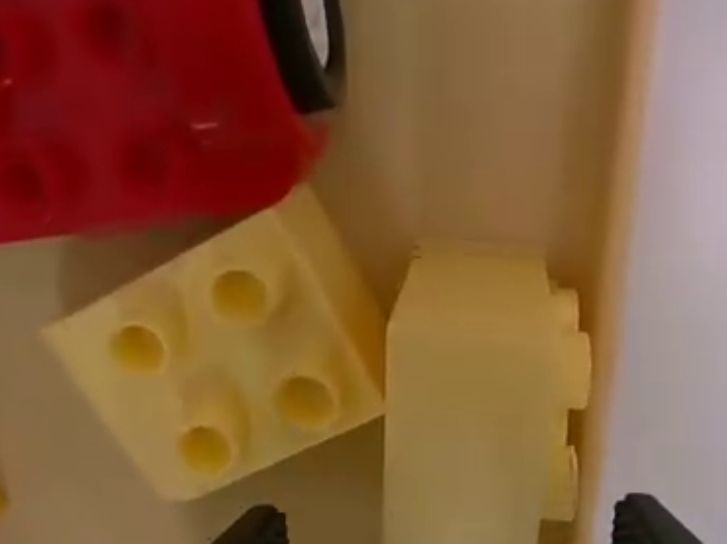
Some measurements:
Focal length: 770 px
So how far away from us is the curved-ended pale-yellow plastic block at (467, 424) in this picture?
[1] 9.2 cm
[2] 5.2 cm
1
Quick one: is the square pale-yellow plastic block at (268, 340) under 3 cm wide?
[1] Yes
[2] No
2
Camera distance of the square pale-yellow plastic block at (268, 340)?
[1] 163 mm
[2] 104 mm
2
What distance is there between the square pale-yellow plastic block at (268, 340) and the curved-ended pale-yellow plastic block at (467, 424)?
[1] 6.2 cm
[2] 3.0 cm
2
